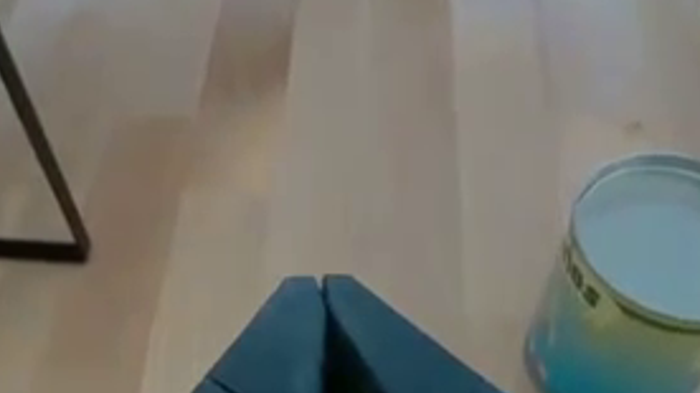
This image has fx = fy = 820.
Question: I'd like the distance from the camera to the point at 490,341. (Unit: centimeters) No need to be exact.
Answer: 37cm.

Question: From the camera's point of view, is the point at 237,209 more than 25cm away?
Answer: Yes.

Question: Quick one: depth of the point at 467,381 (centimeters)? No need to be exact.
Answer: 8cm.

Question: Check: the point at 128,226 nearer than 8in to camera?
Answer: No.

